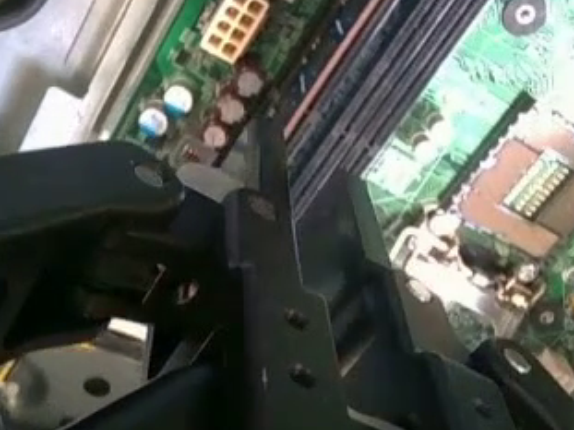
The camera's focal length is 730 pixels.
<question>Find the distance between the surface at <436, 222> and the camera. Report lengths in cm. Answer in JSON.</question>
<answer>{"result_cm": 22.6}</answer>
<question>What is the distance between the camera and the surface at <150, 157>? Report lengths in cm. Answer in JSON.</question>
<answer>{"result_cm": 11.5}</answer>
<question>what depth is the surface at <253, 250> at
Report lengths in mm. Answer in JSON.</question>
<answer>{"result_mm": 104}</answer>
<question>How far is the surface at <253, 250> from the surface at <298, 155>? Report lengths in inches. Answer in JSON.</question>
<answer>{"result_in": 4.2}</answer>
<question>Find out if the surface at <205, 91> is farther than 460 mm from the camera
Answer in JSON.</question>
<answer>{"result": false}</answer>
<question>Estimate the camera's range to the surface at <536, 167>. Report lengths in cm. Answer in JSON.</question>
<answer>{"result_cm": 21.9}</answer>
